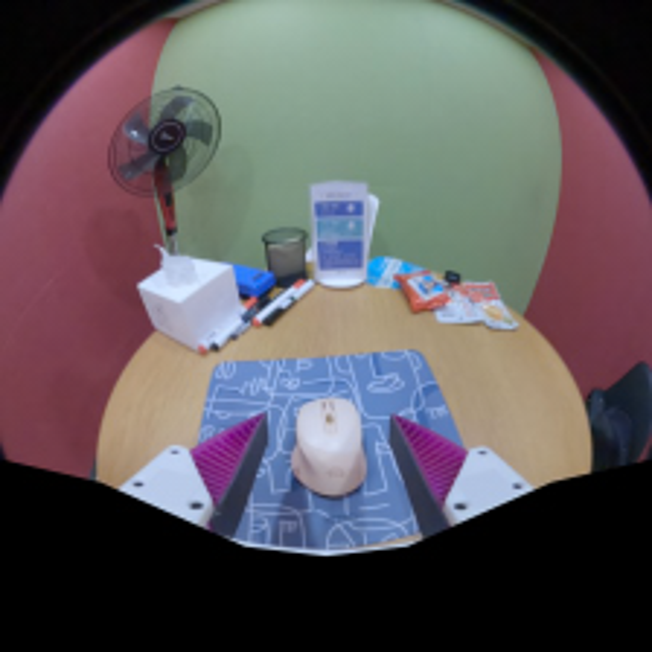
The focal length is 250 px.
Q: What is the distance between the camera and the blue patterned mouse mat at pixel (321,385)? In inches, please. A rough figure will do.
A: 12 in
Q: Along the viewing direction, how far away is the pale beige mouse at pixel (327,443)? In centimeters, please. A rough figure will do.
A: 21 cm
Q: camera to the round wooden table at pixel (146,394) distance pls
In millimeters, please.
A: 288 mm
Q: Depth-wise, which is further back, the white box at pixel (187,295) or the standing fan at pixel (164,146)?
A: the standing fan
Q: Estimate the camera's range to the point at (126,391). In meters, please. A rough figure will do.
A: 0.29 m
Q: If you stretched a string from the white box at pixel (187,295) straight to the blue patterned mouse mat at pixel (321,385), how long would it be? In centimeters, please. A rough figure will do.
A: 22 cm
